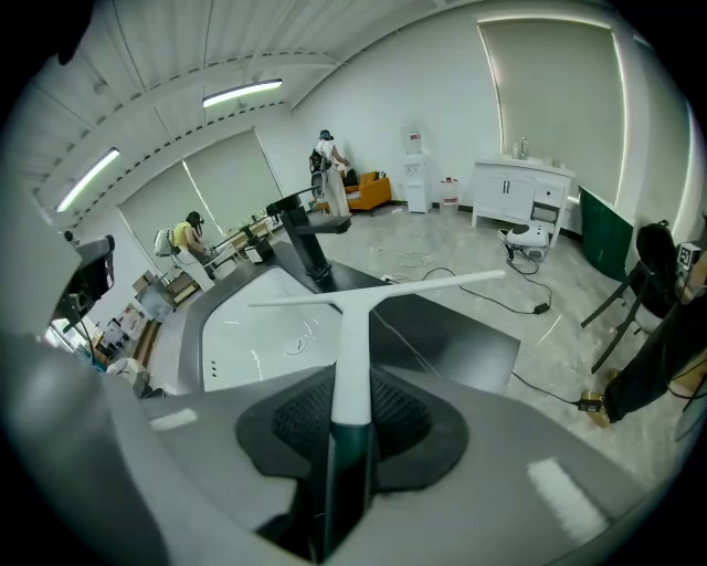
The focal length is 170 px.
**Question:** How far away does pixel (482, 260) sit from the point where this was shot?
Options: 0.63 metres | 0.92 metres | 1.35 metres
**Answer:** 1.35 metres

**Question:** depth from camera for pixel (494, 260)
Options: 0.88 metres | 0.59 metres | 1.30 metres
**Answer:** 1.30 metres

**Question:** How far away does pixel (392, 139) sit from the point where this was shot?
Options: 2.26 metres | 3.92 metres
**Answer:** 2.26 metres

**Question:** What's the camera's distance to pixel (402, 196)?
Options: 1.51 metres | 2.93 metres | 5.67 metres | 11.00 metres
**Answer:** 2.93 metres

